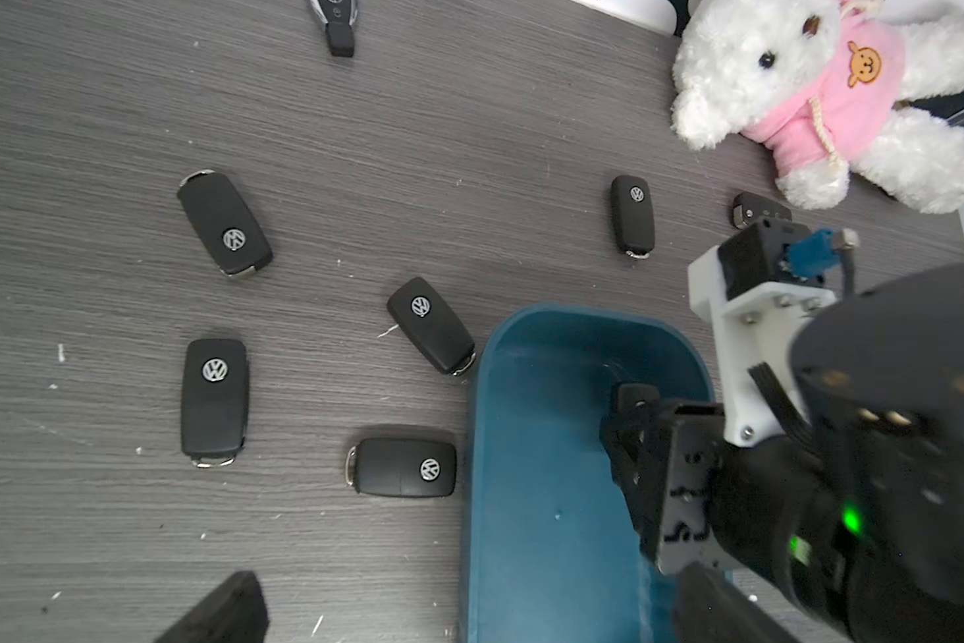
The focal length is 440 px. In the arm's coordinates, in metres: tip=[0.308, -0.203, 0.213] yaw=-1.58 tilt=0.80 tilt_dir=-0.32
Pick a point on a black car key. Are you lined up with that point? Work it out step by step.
Black car key: pixel (218, 215)
Where the gripper would land if it went straight down: (367, 523)
Error right in the image ≈ -0.106 m
Error up in the image ≈ 0.176 m
Image right, in the arm's axes = (cos(yaw), sin(yaw)) = (cos(-1.58), sin(-1.58)) = (-0.009, -1.000)
Image up, in the arm's axes = (-sin(yaw), cos(yaw)) = (1.000, -0.009)
Move = error right × image right + error up × image up = -0.106 × (-0.009, -1.000) + 0.176 × (1.000, -0.009) = (0.177, 0.104) m
New position = tip + move = (0.308, -0.203) + (0.177, 0.104) = (0.485, -0.099) m
Distance to move = √(0.177² + 0.104²) = 0.205 m
Lined up (within 0.02 m)? 0.205 ≥ 0.02, so no
